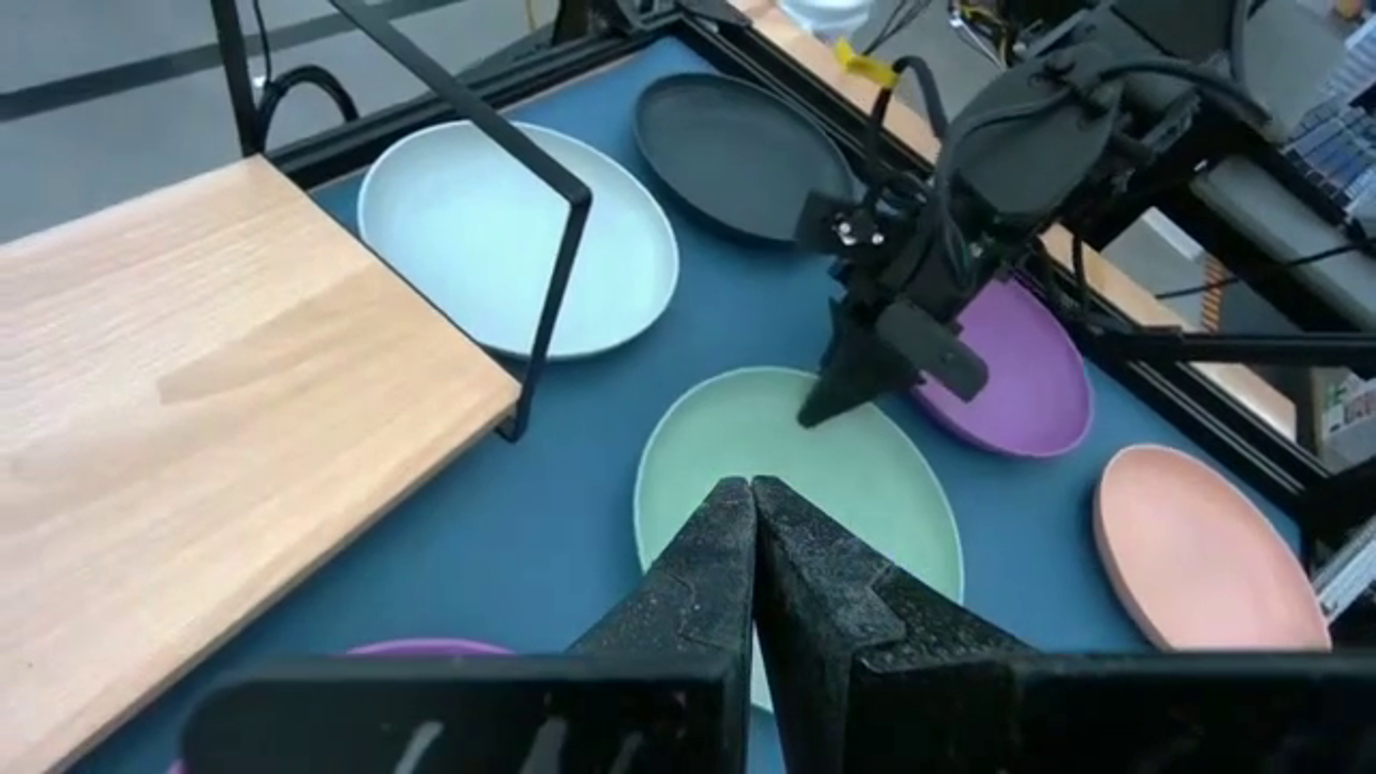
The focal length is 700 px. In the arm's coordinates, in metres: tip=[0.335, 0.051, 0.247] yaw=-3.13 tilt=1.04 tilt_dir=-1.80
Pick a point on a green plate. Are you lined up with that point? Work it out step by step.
Green plate: at (727, 433)
Where the gripper would land if lowered vertically: (519, 748)
Error right in the picture ≈ 0.101 m
Error up in the picture ≈ 0.181 m
Picture right, in the arm's axes = (cos(yaw), sin(yaw)) = (cos(-3.13), sin(-3.13)) = (-1.000, -0.012)
Picture up, in the arm's axes = (-sin(yaw), cos(yaw)) = (0.012, -1.000)
Move = error right × picture right + error up × picture up = 0.101 × (-1.000, -0.012) + 0.181 × (0.012, -1.000) = (-0.099, -0.182) m
New position = tip + move = (0.335, 0.051) + (-0.099, -0.182) = (0.236, -0.131) m
Distance to move = √((-0.099)² + (-0.182)²) = 0.207 m
Lined up (within 0.02 m)? 0.207 ≥ 0.02, so no
